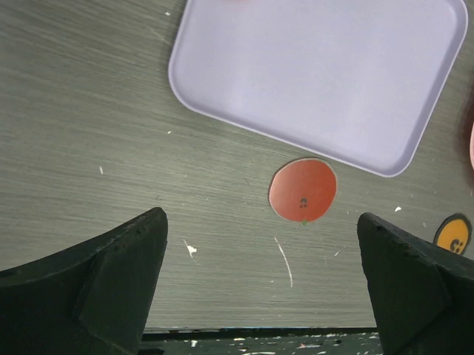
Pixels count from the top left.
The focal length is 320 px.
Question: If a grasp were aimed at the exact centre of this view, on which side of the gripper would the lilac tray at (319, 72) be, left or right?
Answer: right

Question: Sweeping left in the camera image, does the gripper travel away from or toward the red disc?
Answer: away from

